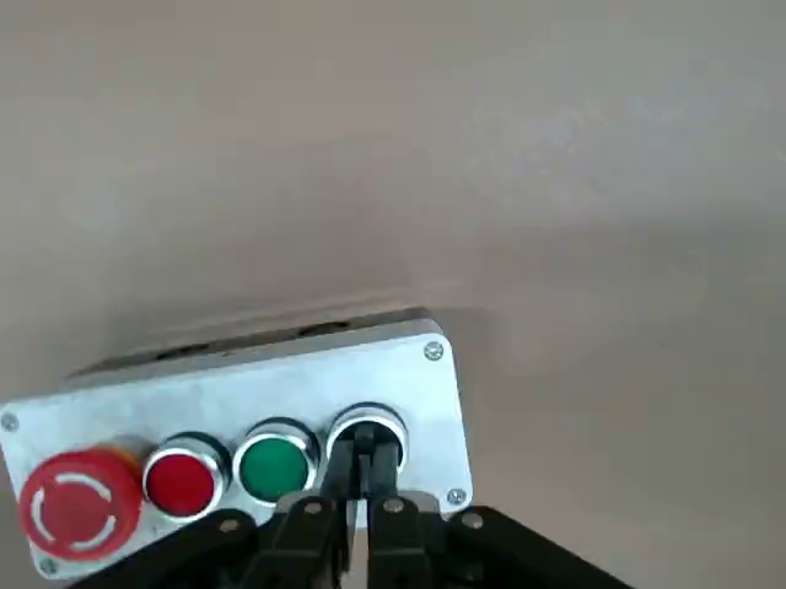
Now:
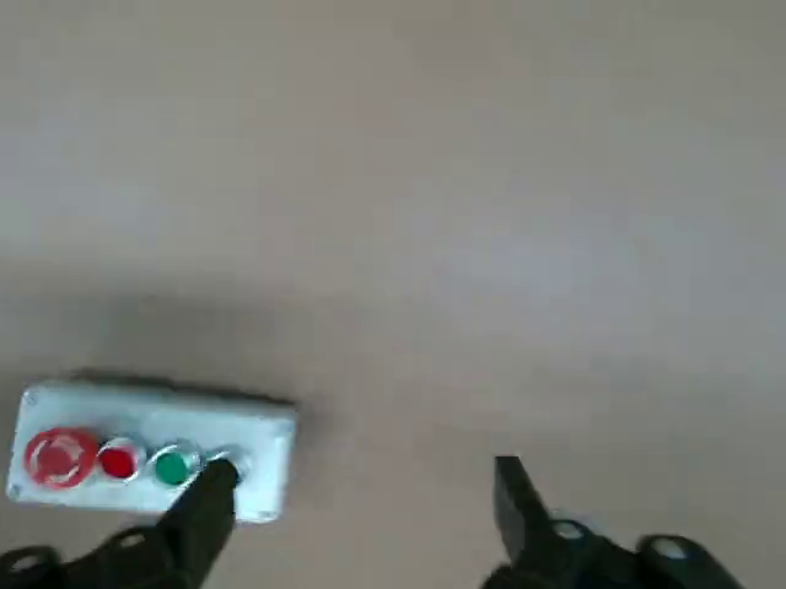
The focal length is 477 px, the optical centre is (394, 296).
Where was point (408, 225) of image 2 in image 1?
out of view
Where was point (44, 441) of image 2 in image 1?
[43, 487]
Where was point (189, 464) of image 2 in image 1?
[300, 456]
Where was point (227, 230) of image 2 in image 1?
[228, 68]
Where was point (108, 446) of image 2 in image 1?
[153, 463]
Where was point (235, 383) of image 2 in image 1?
[324, 311]
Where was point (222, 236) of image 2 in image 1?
[224, 81]
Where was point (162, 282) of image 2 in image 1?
[160, 189]
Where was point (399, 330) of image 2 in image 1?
[556, 147]
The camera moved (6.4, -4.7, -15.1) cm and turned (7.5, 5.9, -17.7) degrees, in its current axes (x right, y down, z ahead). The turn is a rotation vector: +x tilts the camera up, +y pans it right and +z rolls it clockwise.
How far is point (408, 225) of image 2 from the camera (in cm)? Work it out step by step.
Match in image 1: out of view, so can't triangulate
Estimated depth ~ 39.5 cm
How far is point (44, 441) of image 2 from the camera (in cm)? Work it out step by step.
Match in image 1: (43, 487)
Lens distortion: small
Without the rotation = (43, 487) rotated by (-7.5, -5.9, 17.7) degrees = (-120, 440)
Parallax in x = -120 - 44 = -164 px
Pixels from centre = -120 - 394 = -514 px
Depth = (focal length * move right - pixels from centre * move ahead) / parallax = (477 * 6.4 - (-514) * (-15.1)) / (-164) = (3052.8 - 7761.4) / (-164) = -4708.6 / (-164) = 28.7 cm
